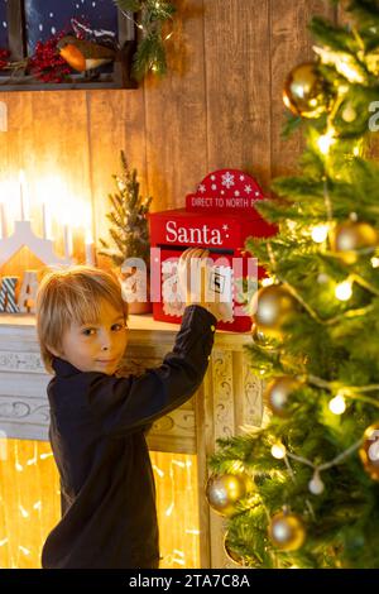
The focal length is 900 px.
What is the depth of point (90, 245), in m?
2.45
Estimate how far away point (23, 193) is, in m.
2.50
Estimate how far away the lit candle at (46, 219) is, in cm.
247.9
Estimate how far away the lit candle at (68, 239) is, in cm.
246.1
